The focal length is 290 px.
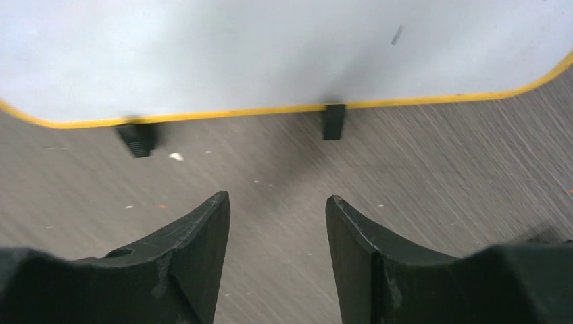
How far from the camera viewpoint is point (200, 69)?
0.546 feet

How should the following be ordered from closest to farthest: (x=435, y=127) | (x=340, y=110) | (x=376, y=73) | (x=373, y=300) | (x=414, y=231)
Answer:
(x=373, y=300) < (x=376, y=73) < (x=340, y=110) < (x=435, y=127) < (x=414, y=231)

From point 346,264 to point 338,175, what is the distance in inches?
5.39

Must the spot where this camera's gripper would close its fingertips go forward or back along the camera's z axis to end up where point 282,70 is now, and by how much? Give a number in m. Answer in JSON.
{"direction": "forward", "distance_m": 0.018}

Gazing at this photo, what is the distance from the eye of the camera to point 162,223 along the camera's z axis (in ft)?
0.82

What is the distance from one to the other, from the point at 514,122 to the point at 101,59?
0.927 ft

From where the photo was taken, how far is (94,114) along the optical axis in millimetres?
197

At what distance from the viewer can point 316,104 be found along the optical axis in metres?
0.19

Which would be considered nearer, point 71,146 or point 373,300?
point 373,300

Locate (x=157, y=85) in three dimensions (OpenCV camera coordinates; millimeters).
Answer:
(-76, -49, 176)

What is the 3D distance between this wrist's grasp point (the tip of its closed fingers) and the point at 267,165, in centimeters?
8.7

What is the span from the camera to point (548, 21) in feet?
0.47

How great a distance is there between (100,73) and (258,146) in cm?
11.4

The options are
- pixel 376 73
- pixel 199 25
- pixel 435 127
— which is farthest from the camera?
pixel 435 127

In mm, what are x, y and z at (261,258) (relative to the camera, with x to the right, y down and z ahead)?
(-18, 80, 254)

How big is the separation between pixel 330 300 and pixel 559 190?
0.674 feet

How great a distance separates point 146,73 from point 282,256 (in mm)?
176

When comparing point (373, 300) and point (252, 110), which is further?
point (252, 110)

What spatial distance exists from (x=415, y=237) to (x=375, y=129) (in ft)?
0.33

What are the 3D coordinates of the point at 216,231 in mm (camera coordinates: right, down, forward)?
(-27, 26, 118)

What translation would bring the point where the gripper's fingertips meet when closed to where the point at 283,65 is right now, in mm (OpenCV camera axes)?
(3, -75, 16)

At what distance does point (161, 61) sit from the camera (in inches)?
6.35

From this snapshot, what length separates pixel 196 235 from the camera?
91 millimetres

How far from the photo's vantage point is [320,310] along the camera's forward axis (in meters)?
0.26

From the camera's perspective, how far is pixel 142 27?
0.472 ft

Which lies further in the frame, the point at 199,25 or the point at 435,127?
the point at 435,127

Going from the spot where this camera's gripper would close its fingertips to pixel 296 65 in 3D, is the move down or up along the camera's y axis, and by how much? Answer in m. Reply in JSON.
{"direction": "up", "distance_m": 0.075}
